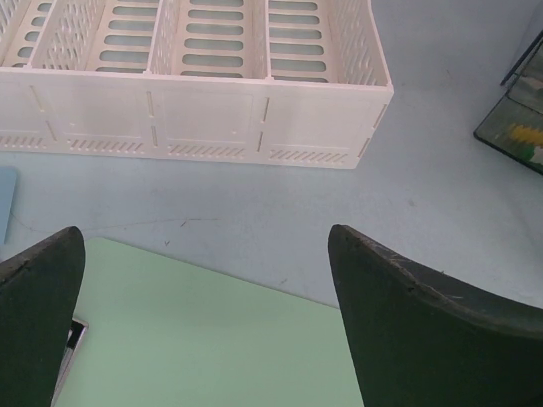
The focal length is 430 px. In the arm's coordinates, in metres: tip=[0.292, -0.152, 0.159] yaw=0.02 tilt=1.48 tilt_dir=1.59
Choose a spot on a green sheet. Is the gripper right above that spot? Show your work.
Green sheet: at (210, 349)
Going straight down, the gripper lands at: (198, 347)
Offset right in the picture ≈ 0.007 m
Offset up in the picture ≈ -0.002 m
Picture right, in the arm's axes = (cos(yaw), sin(yaw)) = (cos(0.02), sin(0.02)) = (1.000, 0.020)
Picture up, in the arm's axes = (-sin(yaw), cos(yaw)) = (-0.020, 1.000)
Move = offset right · picture right + offset up · picture up = 0.007 · (1.000, 0.020) + (-0.002) · (-0.020, 1.000) = (0.007, -0.002) m
Target = tip + move = (0.292, -0.152) + (0.007, -0.002) = (0.299, -0.154) m
Length of the move = √(0.007² + (-0.002)²) = 0.007 m
Lined up (within 0.02 m)? 0.007 < 0.02, so yes
